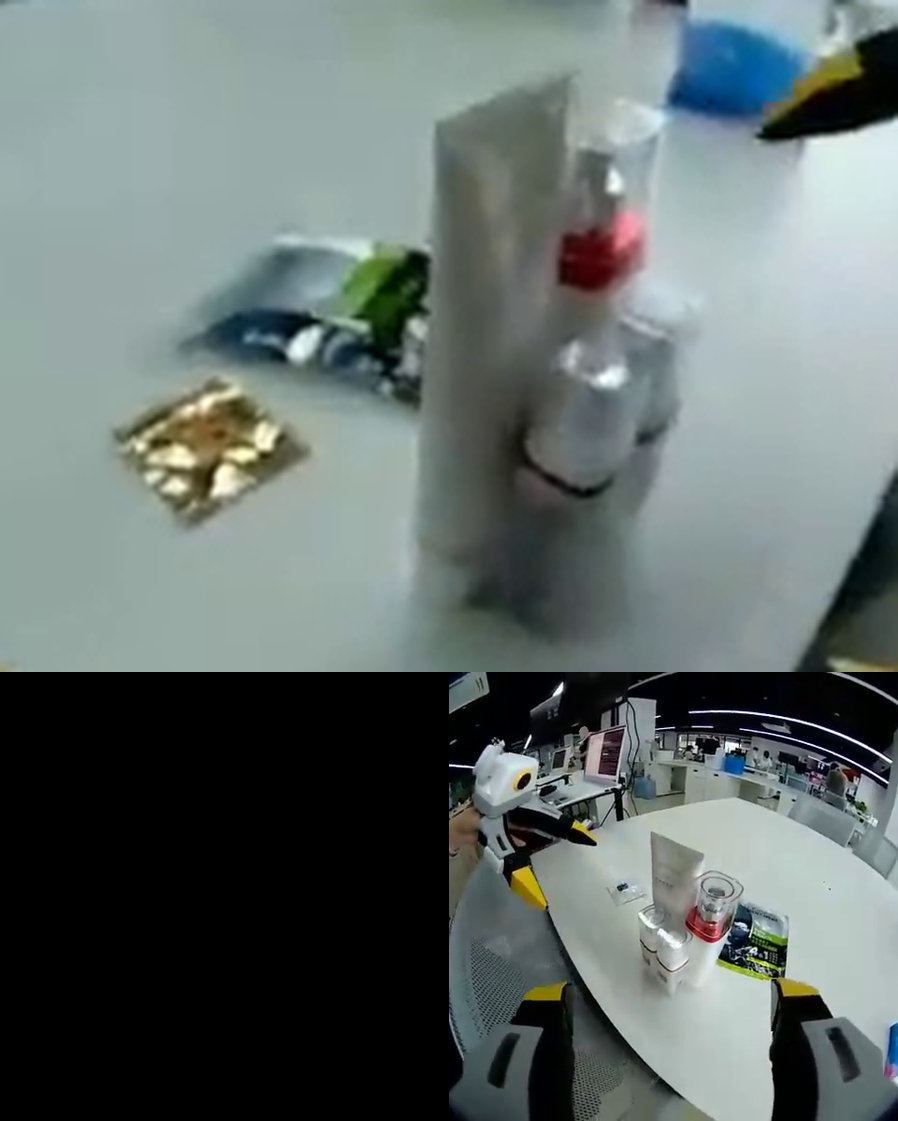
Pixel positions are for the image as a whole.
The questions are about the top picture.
Question: Would you mind estimating how wide the gold sachet at [204, 449] is, in mm?
Answer: 63 mm.

Question: At what distance from the camera does the gold sachet at [204, 449] appear, in mm?
Answer: 339 mm.

Question: Hey, which is nearer the camera, the tall white tube at [486, 320] or the red collar at [610, 227]?
Answer: The tall white tube.

